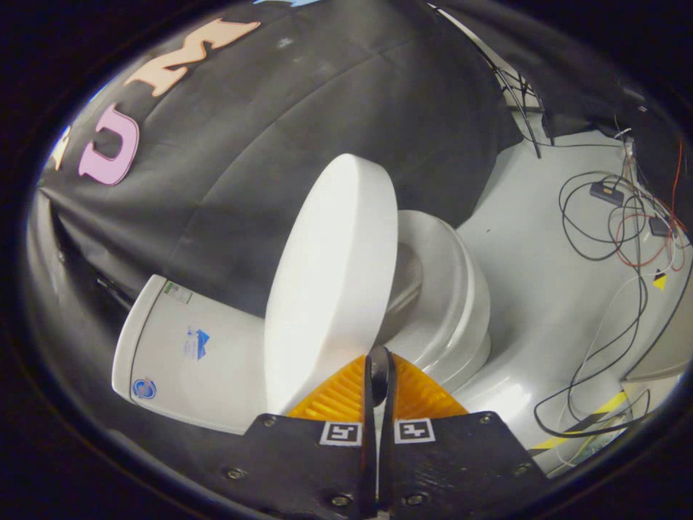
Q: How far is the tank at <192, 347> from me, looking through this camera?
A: Roughly 35.9 cm.
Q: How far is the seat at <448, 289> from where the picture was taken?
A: Roughly 24.3 cm.
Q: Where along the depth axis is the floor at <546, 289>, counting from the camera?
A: Roughly 47.5 cm.
